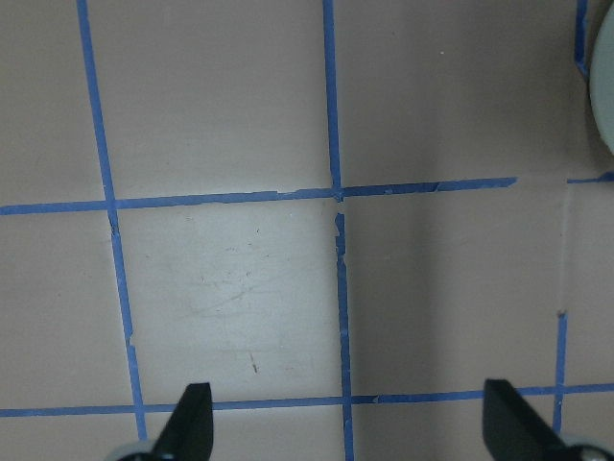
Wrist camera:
Tell me the distance from the viewpoint to the surface at [561, 71]. (in cm) Round it. Answer in a sentence. -> From where the picture was taken, the surface at [561, 71] is about 43 cm away.
Report the depth value at the surface at [11, 80]. (in cm) Round it. Answer in a sentence. -> The camera sees the surface at [11, 80] at a depth of 44 cm.
What is the distance between the surface at [176, 91] and the surface at [191, 108], measured point to point, in cm? Round it. Answer in a sentence. -> The estimated distance from the surface at [191, 108] to the surface at [176, 91] is 2 cm.
Quick one: depth of the surface at [522, 158], in cm? Round it. Answer in a sentence. -> The distance from the camera to the surface at [522, 158] comes out to 45 cm.
What distance is the surface at [176, 91] from the camera at, in cm? Round it. Answer in a sentence. -> By my estimate, the surface at [176, 91] is 44 cm from the camera.
What's the camera's distance to the surface at [191, 108], in cm? Round it. Answer in a sentence. -> The surface at [191, 108] is at a depth of 44 cm.
Would you say the surface at [545, 349] lies more than 64 cm from where the camera is? Write 1 for yes and 0 for no. -> 0
Distance between the surface at [526, 128] and the surface at [11, 80] please
(in cm) Round it. Answer in a sentence. -> A straight line from the surface at [526, 128] to the surface at [11, 80] would be 51 cm long.
